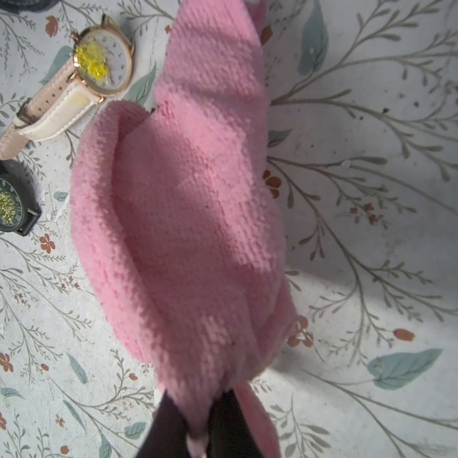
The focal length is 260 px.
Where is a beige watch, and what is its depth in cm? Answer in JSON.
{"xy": [95, 75], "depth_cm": 14.1}
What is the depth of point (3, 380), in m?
0.23
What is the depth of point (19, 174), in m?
0.19
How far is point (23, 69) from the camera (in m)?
0.18
